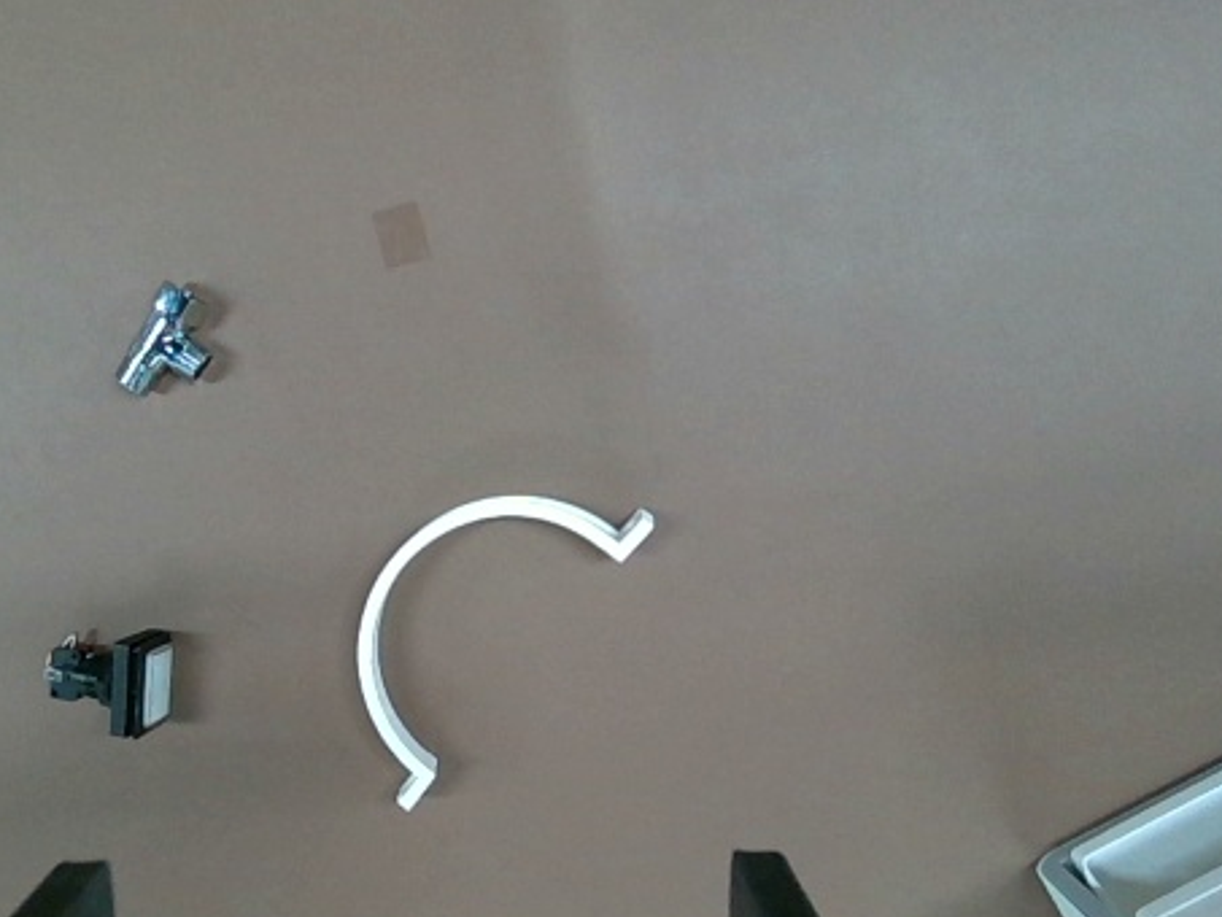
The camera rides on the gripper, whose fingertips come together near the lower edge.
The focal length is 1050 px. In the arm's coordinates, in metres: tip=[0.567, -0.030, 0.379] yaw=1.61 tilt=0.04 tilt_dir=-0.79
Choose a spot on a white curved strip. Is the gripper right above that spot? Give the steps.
White curved strip: at (613, 540)
Going straight down, the gripper lands at: (497, 518)
Offset right in the image ≈ 0.059 m
Offset up in the image ≈ -0.011 m
Image right, in the arm's axes = (cos(yaw), sin(yaw)) = (cos(1.61), sin(1.61)) = (-0.039, 0.999)
Image up, in the arm's axes = (-sin(yaw), cos(yaw)) = (-0.999, -0.039)
Move = offset right * image right + offset up * image up = 0.059 * (-0.039, 0.999) + (-0.011) * (-0.999, -0.039) = (0.009, 0.059) m
Goal = tip + move = (0.567, -0.030) + (0.009, 0.059) = (0.576, 0.029) m
Distance to move = sqrt(0.009^2 + 0.059^2) = 0.060 m
Lined up (within 0.02 m)? 0.060 >= 0.02, so no
